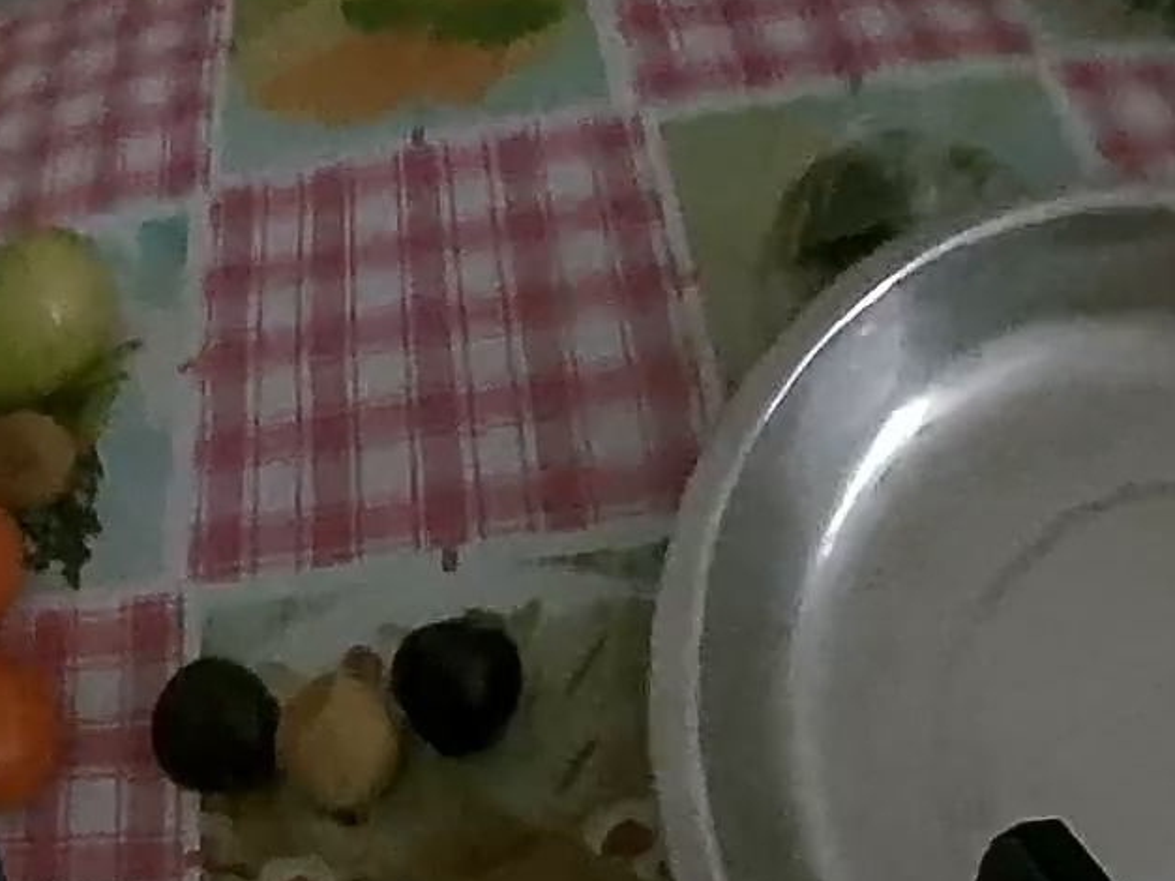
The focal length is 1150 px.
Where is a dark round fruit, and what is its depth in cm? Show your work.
Location: (461, 679)
Opposite edges: (431, 624), (490, 743)
Apparent size = sqrt((490 - 431)^2 + (743 - 624)^2) = 133 px
Real size ≈ 2.5 cm
Depth = focal length * real size / apparent size = 1150 * 2.5 / 133 = 21.6 cm
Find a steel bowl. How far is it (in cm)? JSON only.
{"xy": [1138, 518], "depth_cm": 22.2}
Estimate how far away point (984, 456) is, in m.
0.234
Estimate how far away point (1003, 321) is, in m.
0.236
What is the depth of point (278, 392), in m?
0.278
